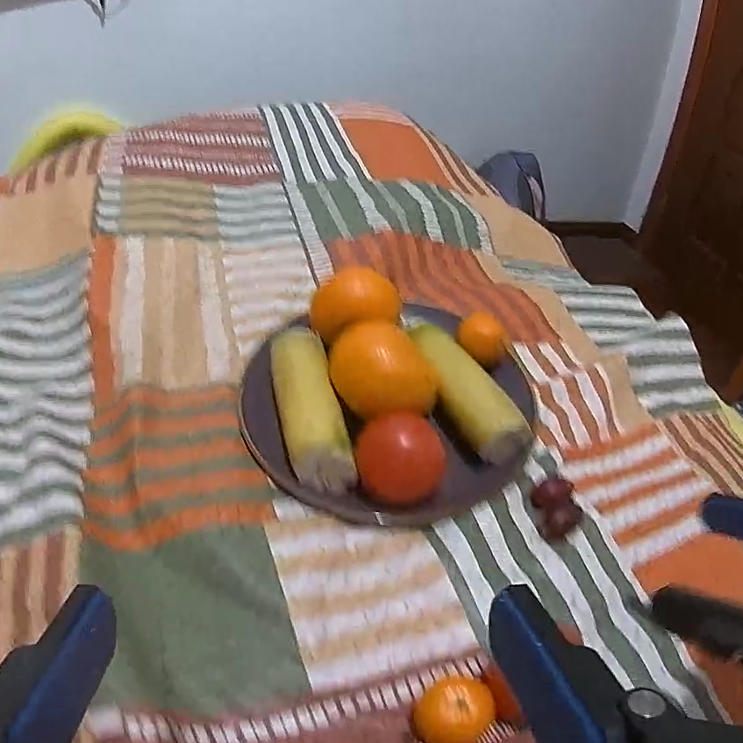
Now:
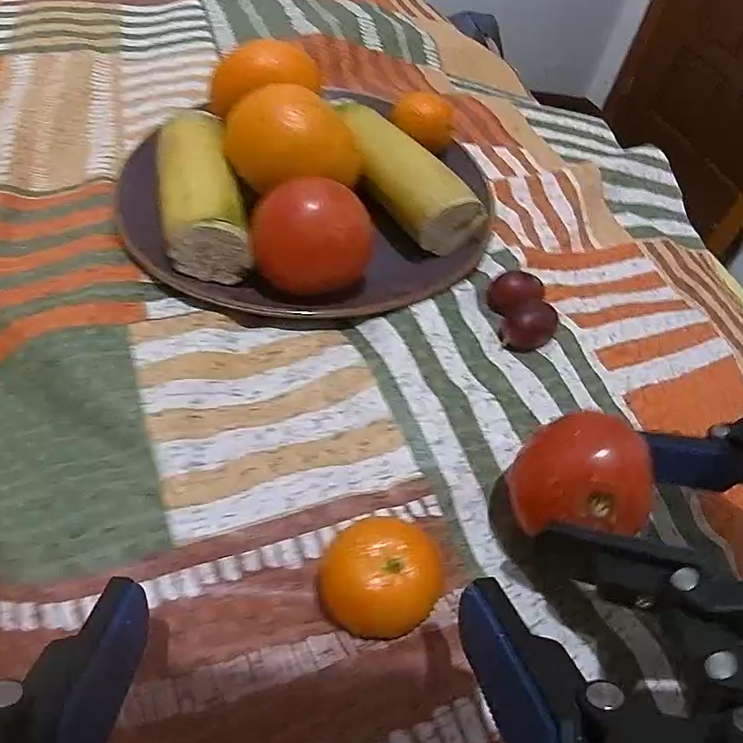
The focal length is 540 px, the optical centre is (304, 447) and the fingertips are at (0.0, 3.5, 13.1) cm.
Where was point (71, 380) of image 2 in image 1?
[225, 568]
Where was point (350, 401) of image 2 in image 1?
[429, 589]
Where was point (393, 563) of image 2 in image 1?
[460, 702]
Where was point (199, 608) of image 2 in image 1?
[328, 734]
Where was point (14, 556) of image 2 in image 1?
[190, 694]
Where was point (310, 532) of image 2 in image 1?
[404, 683]
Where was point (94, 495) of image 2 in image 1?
[249, 653]
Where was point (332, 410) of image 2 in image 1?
[416, 595]
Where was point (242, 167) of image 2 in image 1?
[346, 396]
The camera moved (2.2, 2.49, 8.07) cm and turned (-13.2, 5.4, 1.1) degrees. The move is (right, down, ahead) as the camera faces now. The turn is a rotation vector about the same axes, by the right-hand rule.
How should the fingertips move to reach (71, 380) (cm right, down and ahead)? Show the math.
Same point in image 1: (225, 568)
Lens distortion: too large to triangulate
Depth ≈ 18.8 cm
Right of the camera ≈ -8.7 cm
Down from the camera ≈ -2.5 cm
Offset = (right, down, depth) − fingertips = (-8.7, -2.5, 18.8) − (0.0, 3.5, 13.1) = (-8.7, -6.0, 5.7) cm
Between the fingers? no
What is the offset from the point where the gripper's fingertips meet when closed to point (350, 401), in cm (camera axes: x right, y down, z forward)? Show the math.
Same point in image 1: (429, 589)
Lens distortion: too large to triangulate
Depth ≈ 19.3 cm
Right of the camera = (x − centre x) × depth / focal length = (350 − 304) × 19.3 / 540 = 1.6 cm
Down from the camera = (y − centre y) × depth / focal length = (401 − 447) × 19.3 / 540 = -1.6 cm
Offset = (right, down, depth) − fingertips = (1.6, -1.6, 19.3) − (0.0, 3.5, 13.1) = (1.6, -5.1, 6.2) cm
Between the fingers? no
